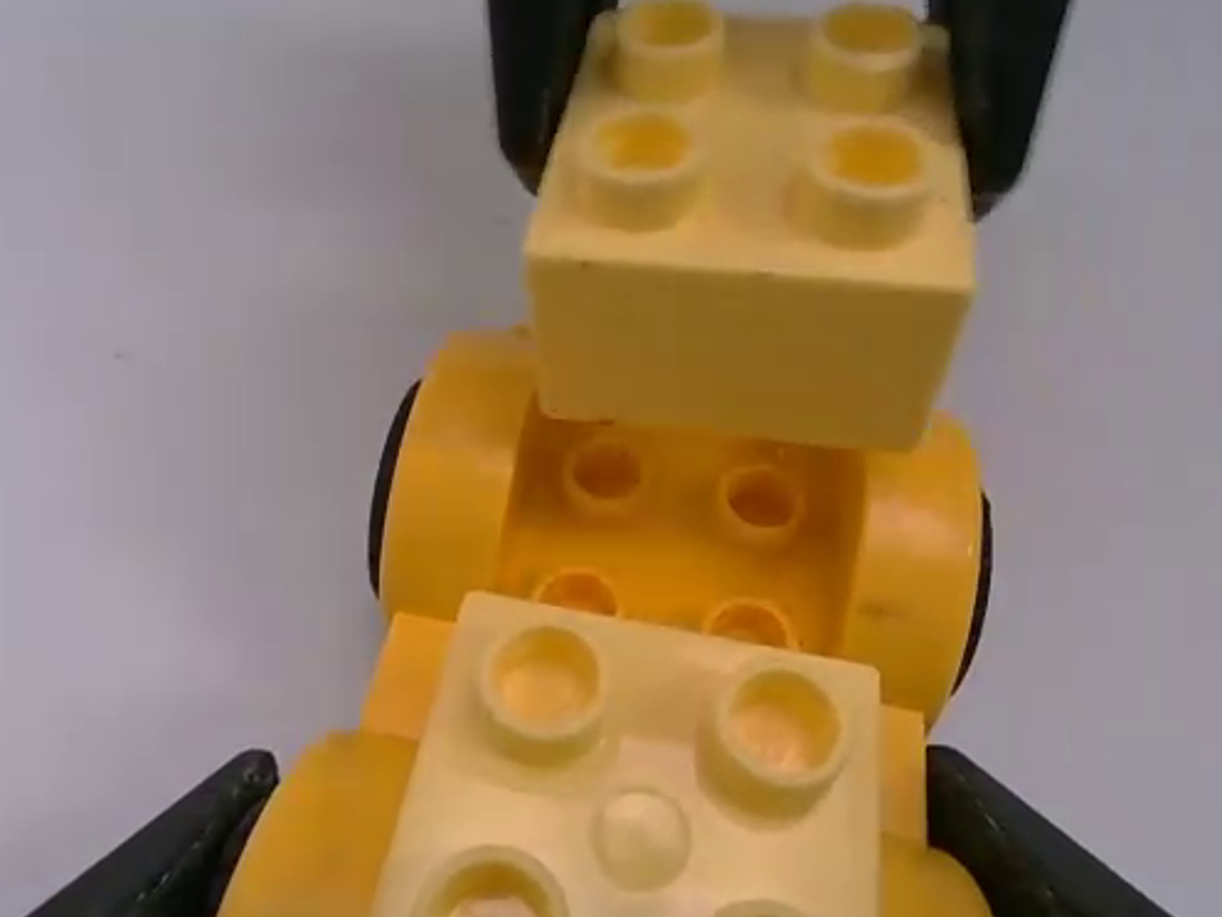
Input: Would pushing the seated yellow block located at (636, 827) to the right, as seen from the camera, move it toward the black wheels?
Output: yes
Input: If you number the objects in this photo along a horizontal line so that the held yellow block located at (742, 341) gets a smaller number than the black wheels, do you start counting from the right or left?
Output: left
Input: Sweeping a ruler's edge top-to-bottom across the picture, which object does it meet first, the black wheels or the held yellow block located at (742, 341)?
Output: the held yellow block
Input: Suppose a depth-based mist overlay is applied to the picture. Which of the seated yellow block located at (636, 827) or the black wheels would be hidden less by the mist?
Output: the seated yellow block
